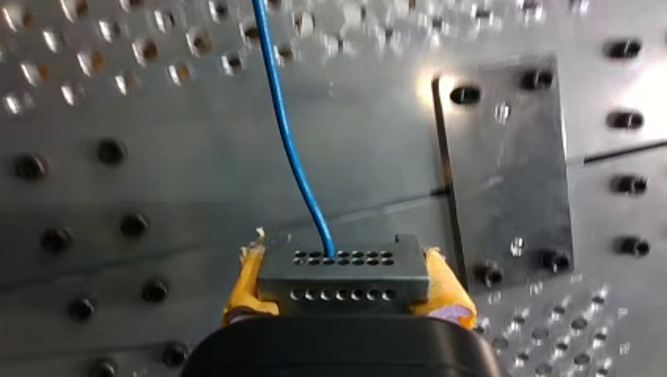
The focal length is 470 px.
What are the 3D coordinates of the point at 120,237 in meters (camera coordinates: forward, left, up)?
(0.191, 0.086, -0.015)

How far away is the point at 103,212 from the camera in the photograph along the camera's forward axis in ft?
0.617

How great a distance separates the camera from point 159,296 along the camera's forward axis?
0.197 meters

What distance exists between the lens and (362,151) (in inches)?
7.70

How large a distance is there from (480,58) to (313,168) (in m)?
0.081

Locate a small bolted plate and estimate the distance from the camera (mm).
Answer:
(505, 165), 200 mm

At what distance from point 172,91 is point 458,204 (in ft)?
0.409

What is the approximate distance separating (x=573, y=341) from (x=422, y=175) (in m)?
0.114

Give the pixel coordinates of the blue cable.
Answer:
[287, 132]

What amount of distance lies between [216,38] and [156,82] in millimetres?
28

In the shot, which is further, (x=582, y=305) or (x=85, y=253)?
(x=582, y=305)

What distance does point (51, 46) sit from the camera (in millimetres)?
173

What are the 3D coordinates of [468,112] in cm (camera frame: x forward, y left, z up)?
(19.3, -5.4, 3.6)

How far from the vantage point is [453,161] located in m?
0.197

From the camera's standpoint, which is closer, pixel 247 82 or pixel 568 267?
pixel 247 82

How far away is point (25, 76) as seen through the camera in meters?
0.174

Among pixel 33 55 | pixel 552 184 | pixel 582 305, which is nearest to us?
pixel 33 55

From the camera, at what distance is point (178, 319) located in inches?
7.93

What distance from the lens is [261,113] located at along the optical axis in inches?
7.38

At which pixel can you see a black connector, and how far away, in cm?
[342, 283], 10.9 cm
